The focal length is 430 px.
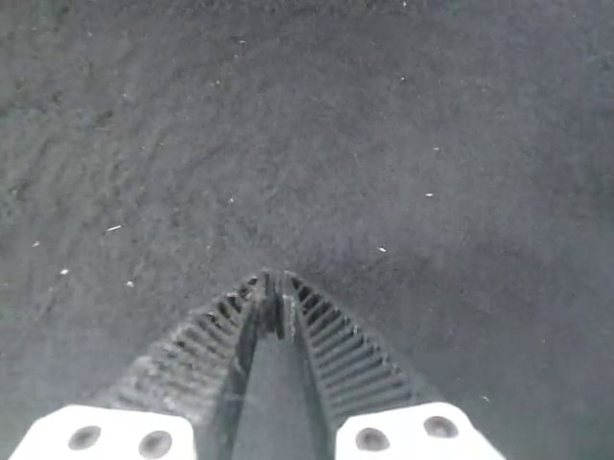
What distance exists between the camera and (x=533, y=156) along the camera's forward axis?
144mm

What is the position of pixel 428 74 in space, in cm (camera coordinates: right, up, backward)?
(3.7, 5.2, -14.5)

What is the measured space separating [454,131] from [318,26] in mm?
58

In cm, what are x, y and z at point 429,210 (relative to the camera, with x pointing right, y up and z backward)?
(3.7, 0.7, -14.2)

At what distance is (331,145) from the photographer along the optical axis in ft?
0.469

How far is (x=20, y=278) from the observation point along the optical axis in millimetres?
137

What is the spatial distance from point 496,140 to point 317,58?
0.066 m

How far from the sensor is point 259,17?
14.6 cm

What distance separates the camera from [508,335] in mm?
139

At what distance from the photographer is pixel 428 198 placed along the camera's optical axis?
142 mm

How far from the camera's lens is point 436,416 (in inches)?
3.04

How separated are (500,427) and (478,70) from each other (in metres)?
0.116

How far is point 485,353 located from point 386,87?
9.2 cm

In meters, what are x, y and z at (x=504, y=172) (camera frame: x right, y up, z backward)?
(0.062, 0.019, -0.144)

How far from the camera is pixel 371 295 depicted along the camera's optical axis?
0.457 ft

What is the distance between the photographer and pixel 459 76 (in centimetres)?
14.6

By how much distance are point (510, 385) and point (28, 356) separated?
5.99 inches
